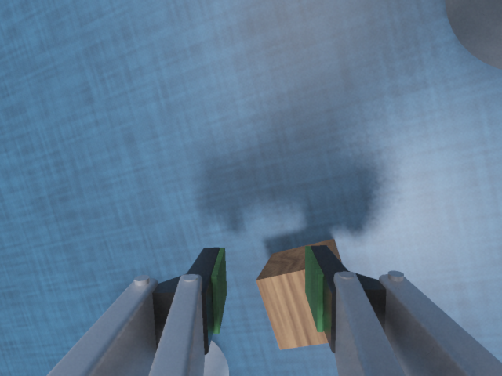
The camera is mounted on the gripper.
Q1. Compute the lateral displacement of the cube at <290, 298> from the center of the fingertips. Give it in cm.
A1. right by 1.1 cm

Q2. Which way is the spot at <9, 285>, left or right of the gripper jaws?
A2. left

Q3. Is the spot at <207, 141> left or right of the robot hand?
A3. left

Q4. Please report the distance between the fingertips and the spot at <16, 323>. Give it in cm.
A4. 22.5 cm

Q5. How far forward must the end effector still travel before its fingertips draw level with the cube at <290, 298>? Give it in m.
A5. 0.006 m

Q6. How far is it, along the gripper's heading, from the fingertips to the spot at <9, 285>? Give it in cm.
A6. 9.7 cm

